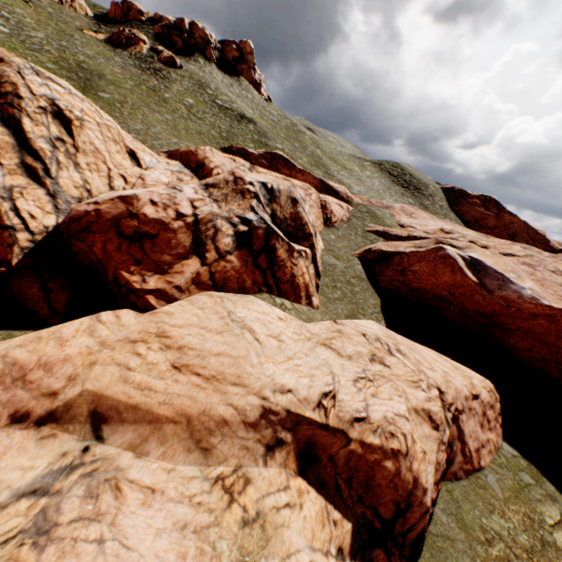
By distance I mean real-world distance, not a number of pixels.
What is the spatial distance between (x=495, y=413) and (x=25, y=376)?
2262cm

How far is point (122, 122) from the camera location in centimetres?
2756

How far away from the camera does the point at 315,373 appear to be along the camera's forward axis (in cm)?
1141

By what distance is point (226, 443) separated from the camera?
9109mm

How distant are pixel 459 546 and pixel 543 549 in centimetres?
503

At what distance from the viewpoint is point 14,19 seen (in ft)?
113

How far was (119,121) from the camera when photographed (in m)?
27.5

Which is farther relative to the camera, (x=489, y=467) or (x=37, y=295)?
(x=489, y=467)

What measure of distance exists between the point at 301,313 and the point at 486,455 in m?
12.3

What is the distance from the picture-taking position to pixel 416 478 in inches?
379

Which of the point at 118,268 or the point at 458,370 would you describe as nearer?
the point at 118,268

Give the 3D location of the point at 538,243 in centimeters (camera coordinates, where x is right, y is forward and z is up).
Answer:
(5191, 5659, 752)

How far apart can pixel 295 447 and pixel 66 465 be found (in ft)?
21.3

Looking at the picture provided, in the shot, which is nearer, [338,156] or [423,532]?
[423,532]

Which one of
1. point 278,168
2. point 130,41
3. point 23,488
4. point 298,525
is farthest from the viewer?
point 130,41

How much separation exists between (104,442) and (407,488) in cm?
979

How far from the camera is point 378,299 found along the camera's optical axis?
920 inches

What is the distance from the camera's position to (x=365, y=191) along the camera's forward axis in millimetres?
44312

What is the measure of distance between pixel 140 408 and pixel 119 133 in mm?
18845

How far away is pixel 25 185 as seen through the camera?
13.1 metres

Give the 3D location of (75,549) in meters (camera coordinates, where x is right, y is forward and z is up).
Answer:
(-4.28, 5.87, -5.61)

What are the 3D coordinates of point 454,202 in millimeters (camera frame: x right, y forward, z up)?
(37610, 60938, 17043)

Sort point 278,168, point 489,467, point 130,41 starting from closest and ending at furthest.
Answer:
1. point 489,467
2. point 278,168
3. point 130,41
